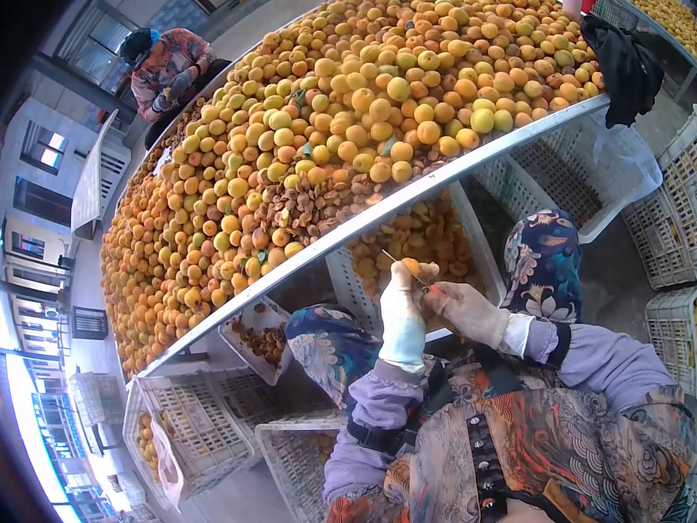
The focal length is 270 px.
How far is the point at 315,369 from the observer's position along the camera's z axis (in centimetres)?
41.9

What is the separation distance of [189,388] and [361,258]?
706mm

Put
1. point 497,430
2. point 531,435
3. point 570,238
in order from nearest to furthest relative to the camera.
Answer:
point 531,435
point 497,430
point 570,238

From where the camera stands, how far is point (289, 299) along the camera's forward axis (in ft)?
3.445

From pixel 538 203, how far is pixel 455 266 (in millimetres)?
286

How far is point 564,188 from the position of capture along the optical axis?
26.24 inches

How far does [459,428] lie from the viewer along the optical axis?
24.4 centimetres

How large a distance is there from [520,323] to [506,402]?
102 mm

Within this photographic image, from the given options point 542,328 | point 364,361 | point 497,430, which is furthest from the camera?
point 364,361

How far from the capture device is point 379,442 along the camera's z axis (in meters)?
0.294

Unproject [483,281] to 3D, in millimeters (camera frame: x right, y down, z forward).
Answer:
(350, 51, 634)

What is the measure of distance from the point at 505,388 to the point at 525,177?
495 mm

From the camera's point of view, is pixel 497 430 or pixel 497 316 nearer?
pixel 497 430

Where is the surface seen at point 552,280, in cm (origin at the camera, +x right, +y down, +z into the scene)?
(29.4, 2.7, 30.4)

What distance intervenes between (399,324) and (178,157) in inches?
27.22

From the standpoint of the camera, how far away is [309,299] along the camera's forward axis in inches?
39.87

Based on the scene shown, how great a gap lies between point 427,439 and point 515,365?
0.650 feet

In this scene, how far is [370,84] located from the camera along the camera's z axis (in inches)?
17.97

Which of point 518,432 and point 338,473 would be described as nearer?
point 518,432

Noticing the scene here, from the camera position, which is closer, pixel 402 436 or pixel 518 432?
pixel 518 432

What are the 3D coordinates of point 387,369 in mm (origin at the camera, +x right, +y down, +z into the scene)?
(47, 138, 318)

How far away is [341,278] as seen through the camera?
660 millimetres

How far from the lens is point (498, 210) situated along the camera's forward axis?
75.6 centimetres
